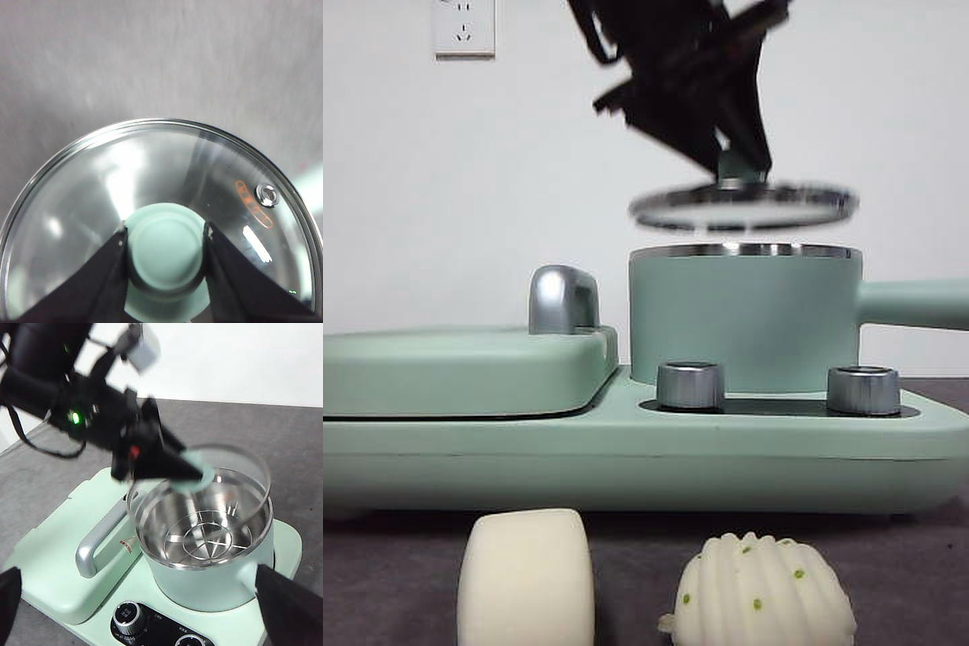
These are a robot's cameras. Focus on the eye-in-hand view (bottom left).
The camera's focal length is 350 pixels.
Measure how far the pot at pixel (x=194, y=580) is from the gripper's fingertips. Report lengths in inches. Leave out the unit.
10.0
